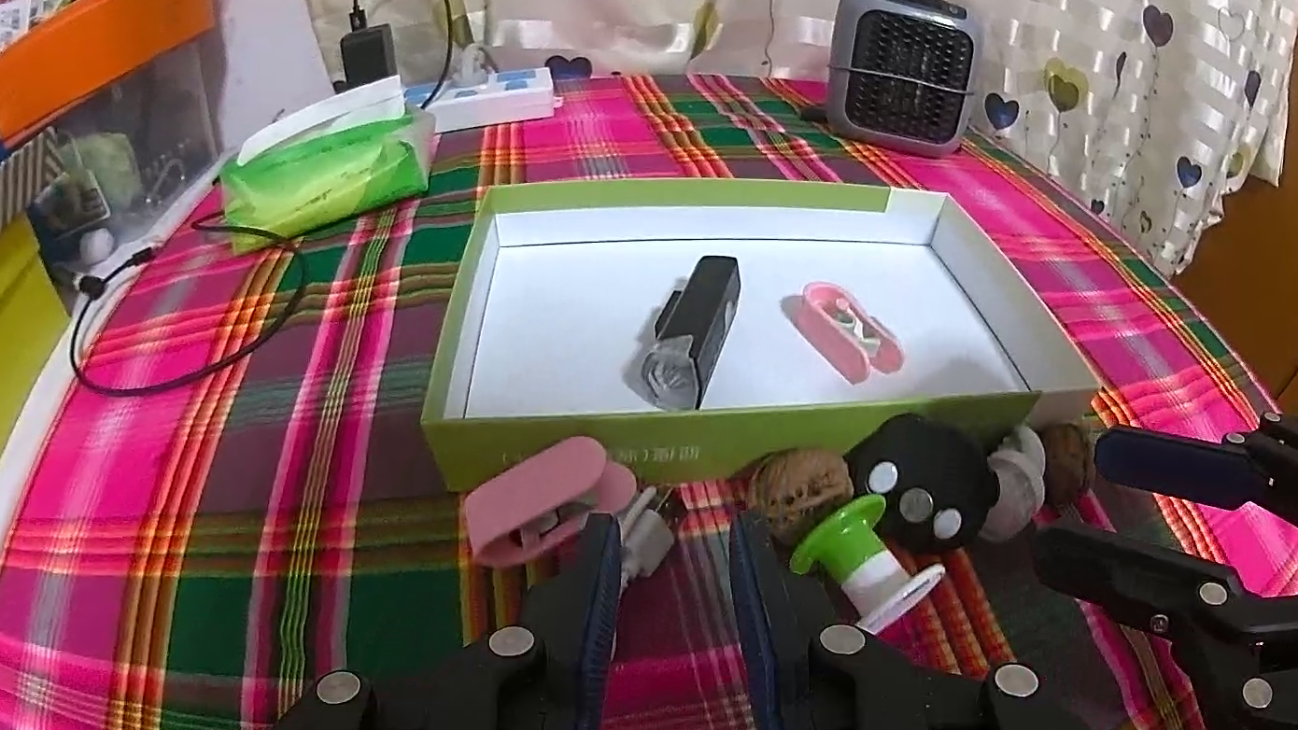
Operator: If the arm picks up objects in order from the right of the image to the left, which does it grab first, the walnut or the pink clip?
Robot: the walnut
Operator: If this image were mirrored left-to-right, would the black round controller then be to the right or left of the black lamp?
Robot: left
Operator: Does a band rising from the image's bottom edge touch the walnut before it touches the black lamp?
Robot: yes
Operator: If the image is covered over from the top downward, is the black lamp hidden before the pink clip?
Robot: yes
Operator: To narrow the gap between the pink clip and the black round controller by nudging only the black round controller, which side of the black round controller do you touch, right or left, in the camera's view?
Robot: right
